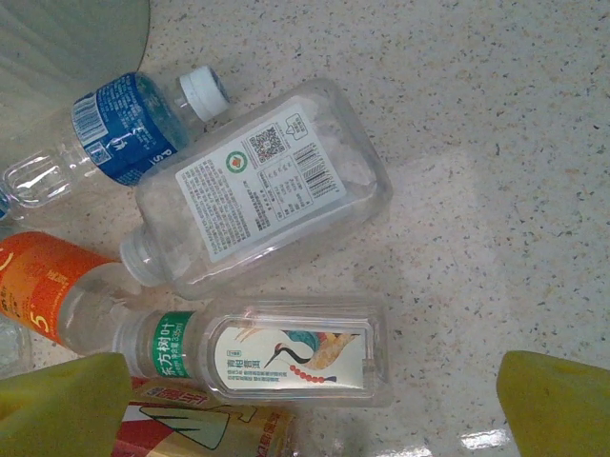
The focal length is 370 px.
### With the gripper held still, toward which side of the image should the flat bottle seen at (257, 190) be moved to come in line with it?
right

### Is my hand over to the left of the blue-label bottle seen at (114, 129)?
no

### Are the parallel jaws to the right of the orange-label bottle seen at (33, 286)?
yes

